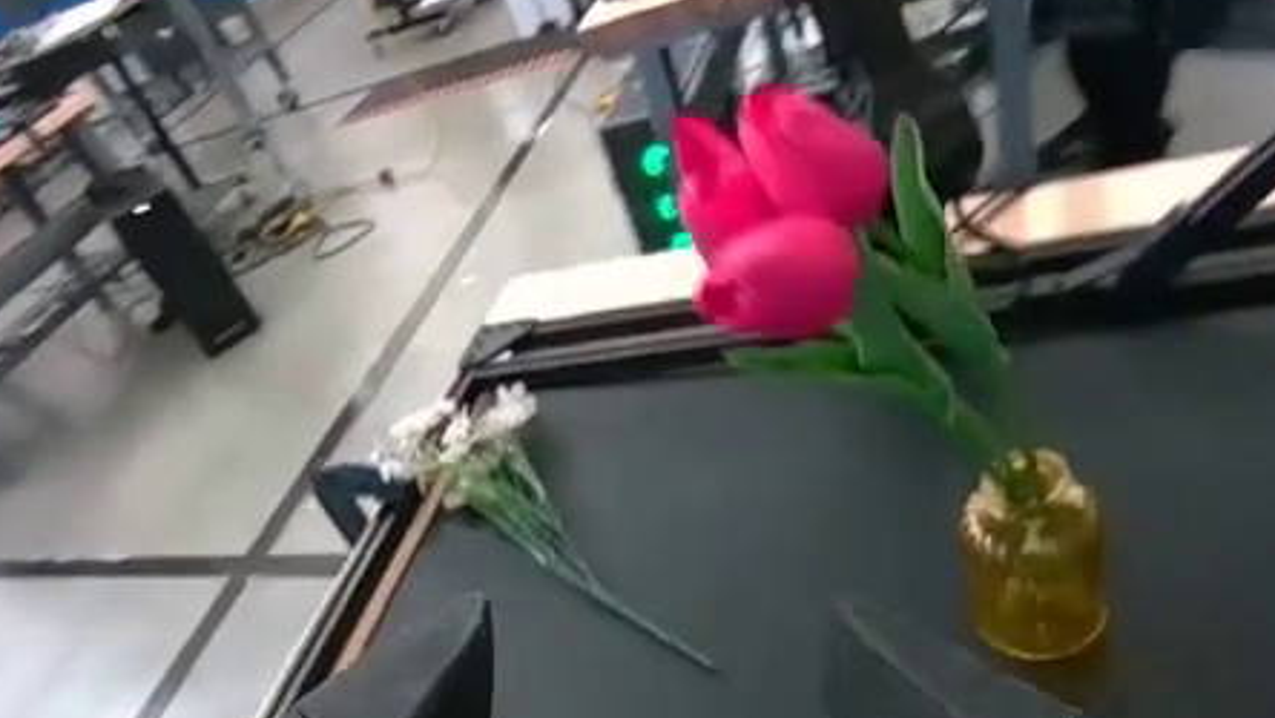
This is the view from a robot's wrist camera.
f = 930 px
Compared with the spot now at the image centre, does the vase slip out of the picture earlier or later when the camera turns left?

earlier

Someone facing the camera is told to glance toward the vase. With 12 o'clock straight ahead, should they glance nearer 9 o'clock or 3 o'clock?

9 o'clock

